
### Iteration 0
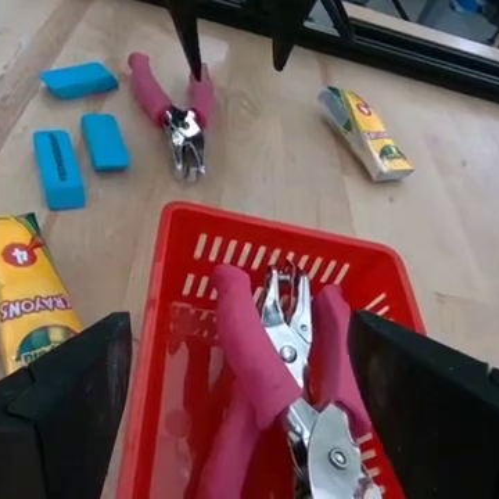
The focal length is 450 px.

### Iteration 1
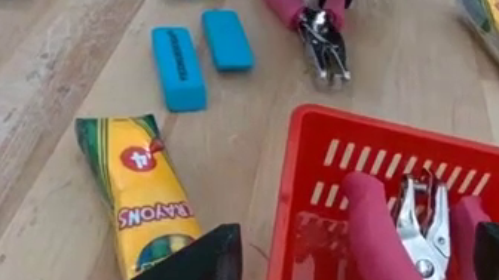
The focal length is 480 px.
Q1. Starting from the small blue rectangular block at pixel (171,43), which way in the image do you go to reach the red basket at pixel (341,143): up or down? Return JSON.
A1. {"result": "down"}

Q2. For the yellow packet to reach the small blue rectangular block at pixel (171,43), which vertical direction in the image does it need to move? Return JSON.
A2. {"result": "up"}

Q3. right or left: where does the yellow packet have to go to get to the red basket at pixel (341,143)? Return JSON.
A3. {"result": "right"}

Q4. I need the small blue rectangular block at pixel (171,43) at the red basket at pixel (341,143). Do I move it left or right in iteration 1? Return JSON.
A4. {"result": "right"}

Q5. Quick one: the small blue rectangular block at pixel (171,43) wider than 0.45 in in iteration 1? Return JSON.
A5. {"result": true}

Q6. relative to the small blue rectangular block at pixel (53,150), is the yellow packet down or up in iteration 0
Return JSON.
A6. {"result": "down"}

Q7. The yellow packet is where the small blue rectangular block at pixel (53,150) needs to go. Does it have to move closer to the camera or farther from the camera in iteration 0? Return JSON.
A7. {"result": "closer"}

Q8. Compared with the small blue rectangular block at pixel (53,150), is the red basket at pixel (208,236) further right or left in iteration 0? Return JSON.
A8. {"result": "right"}

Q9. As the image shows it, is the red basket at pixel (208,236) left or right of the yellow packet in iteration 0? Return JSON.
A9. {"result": "right"}

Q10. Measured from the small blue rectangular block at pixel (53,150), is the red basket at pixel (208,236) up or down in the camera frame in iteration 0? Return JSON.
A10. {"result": "down"}

